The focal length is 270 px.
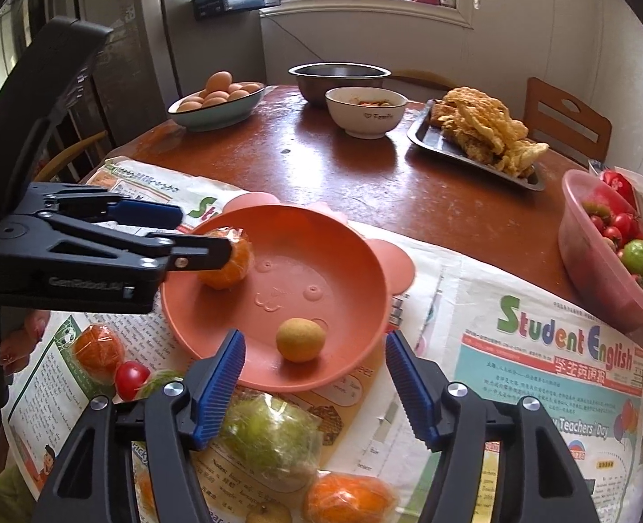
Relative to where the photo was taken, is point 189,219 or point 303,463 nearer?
point 303,463

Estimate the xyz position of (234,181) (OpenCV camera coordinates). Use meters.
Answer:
(-0.098, -0.091, 0.290)

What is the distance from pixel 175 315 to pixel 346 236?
129 mm

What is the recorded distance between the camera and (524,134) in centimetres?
27.6

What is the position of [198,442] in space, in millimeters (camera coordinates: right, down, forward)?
(-33, 49, 57)

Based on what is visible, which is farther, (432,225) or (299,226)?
(432,225)

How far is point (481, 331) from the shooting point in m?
0.163

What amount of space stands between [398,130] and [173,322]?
39.6cm

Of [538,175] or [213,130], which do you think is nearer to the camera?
[538,175]

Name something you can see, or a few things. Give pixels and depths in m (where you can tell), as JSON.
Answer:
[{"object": "yellow fruit", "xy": [299, 338], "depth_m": 0.141}, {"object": "red tomato", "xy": [131, 377], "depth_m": 0.124}, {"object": "wrapped green fruit", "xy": [273, 437], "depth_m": 0.096}, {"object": "orange", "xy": [233, 267]}, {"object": "newspaper", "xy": [540, 375]}]

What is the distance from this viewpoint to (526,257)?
210 millimetres

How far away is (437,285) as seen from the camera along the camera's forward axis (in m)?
0.189

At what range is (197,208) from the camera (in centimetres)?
25.2

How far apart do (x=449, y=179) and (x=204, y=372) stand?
316 millimetres

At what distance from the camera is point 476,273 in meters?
0.192

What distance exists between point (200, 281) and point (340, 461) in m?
0.147

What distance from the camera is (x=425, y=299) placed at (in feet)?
0.595

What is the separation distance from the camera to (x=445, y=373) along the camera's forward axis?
147mm
